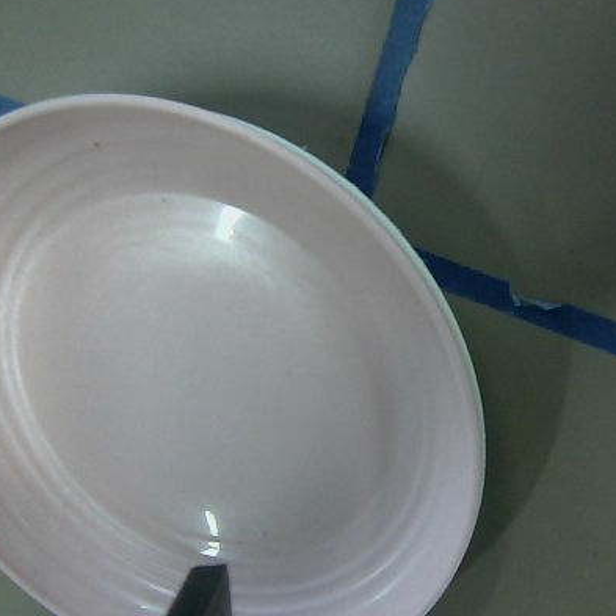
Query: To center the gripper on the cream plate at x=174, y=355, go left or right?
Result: left
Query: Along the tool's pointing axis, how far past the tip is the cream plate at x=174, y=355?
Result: 9.7 centimetres
